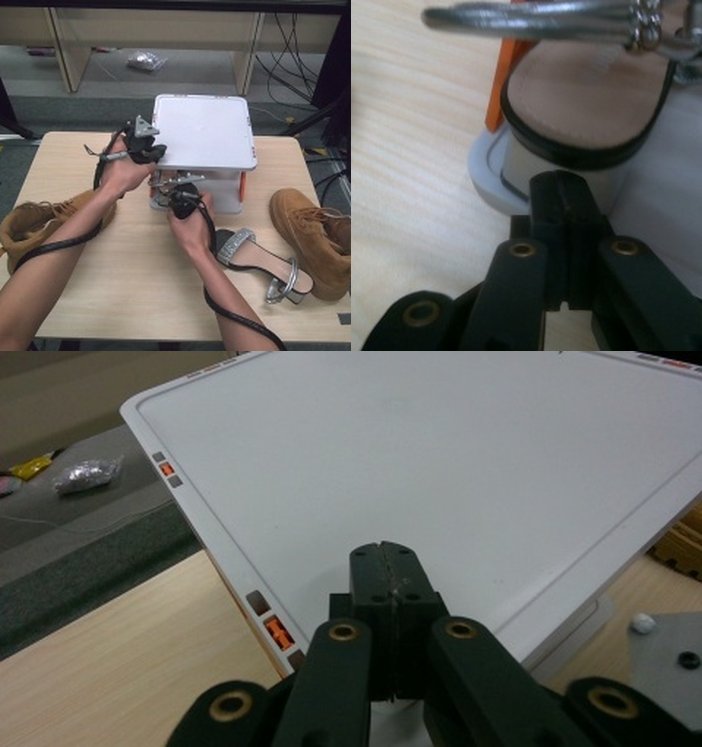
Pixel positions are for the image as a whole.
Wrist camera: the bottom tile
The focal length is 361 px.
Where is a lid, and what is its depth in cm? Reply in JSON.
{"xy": [429, 457], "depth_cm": 15.9}
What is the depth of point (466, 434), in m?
0.167
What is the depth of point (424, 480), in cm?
14.9
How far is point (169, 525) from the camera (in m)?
1.364
